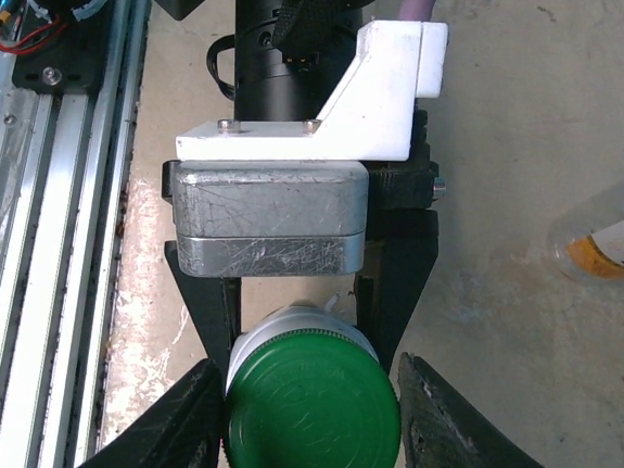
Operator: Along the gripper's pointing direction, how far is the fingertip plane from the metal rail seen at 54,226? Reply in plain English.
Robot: The forward distance from the fingertips along the approach axis to the metal rail seen at 54,226 is 21.8 cm.
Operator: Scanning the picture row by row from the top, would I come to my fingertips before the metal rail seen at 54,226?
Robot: No.
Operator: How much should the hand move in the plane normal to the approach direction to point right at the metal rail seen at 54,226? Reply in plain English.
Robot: Aligning the claw with the metal rail seen at 54,226 in the gripper's own frame takes 19.6 cm to the left and 7.2 cm down.
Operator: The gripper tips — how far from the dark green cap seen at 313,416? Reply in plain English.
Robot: The Euclidean distance from the gripper fingertips to the dark green cap seen at 313,416 is 0.8 cm.
